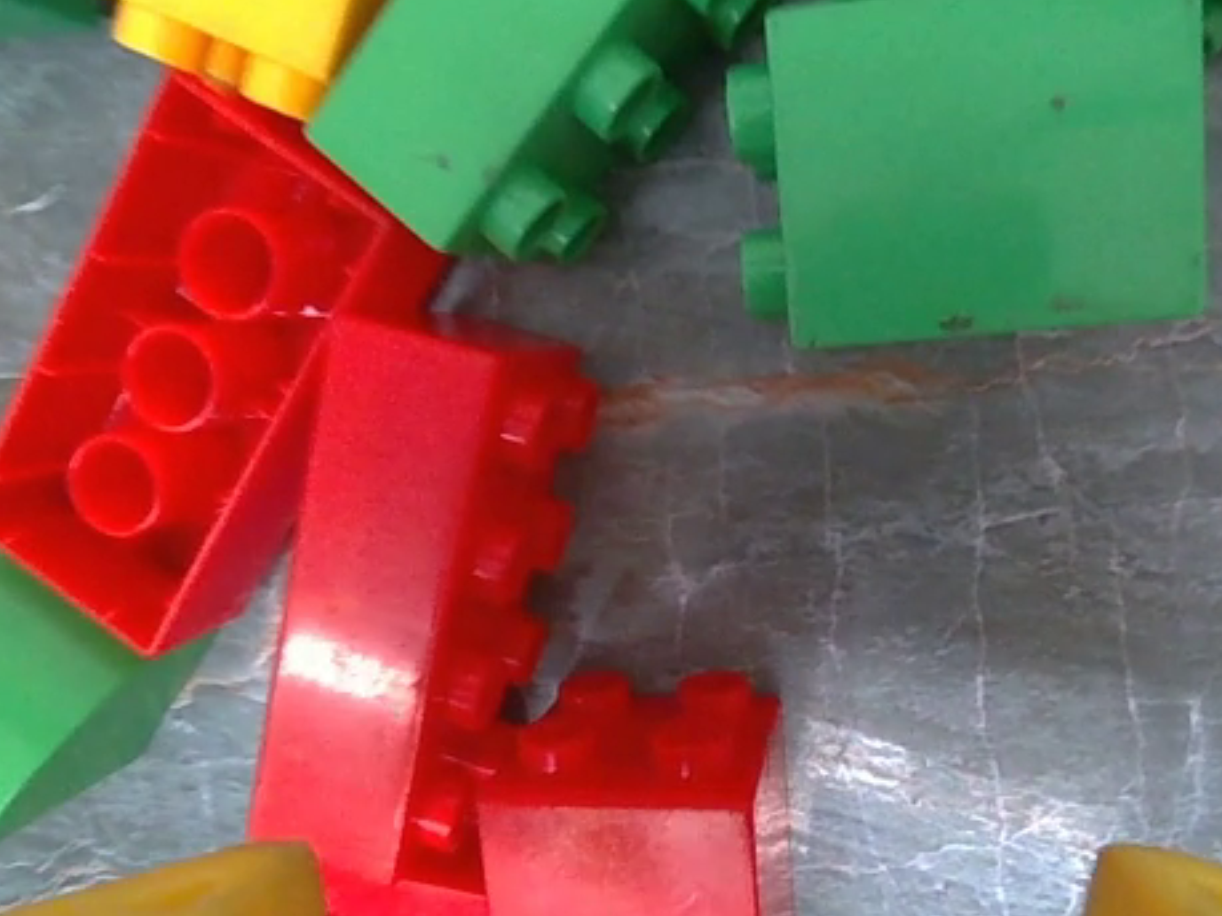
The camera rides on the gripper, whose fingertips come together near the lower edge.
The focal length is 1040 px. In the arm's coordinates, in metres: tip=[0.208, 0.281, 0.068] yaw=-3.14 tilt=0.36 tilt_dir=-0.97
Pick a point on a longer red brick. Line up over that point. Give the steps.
Longer red brick: pixel (413, 592)
Going straight down, the gripper lands at: (747, 793)
Offset right in the picture ≈ -0.036 m
Offset up in the picture ≈ 0.022 m
Picture right, in the arm's axes = (cos(yaw), sin(yaw)) = (cos(-3.14), sin(-3.14)) = (-1.000, -0.002)
Picture up, in the arm's axes = (-sin(yaw), cos(yaw)) = (0.002, -1.000)
Move = offset right × picture right + offset up × picture up = -0.036 × (-1.000, -0.002) + 0.022 × (0.002, -1.000) = (0.036, -0.022) m
New position = tip + move = (0.208, 0.281) + (0.036, -0.022) = (0.244, 0.259) m
Length of the move = √(0.036² + (-0.022)²) = 0.042 m
Lined up before moving (within 0.02 m)? 0.042 ≥ 0.02, so no
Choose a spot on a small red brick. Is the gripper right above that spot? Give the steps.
Small red brick: pixel (634, 898)
Going straight down, the gripper lands at: (747, 793)
Offset right in the picture ≈ -0.012 m
Offset up in the picture ≈ -0.013 m
Picture right, in the arm's axes = (cos(yaw), sin(yaw)) = (cos(-3.14), sin(-3.14)) = (-1.000, -0.002)
Picture up, in the arm's axes = (-sin(yaw), cos(yaw)) = (0.002, -1.000)
Move = offset right × picture right + offset up × picture up = -0.012 × (-1.000, -0.002) + (-0.013) × (0.002, -1.000) = (0.012, 0.013) m
New position = tip + move = (0.208, 0.281) + (0.012, 0.013) = (0.220, 0.294) m
Length of the move = √(0.012² + 0.013²) = 0.018 m
Lined up (within 0.02 m)? 0.018 < 0.02, so yes
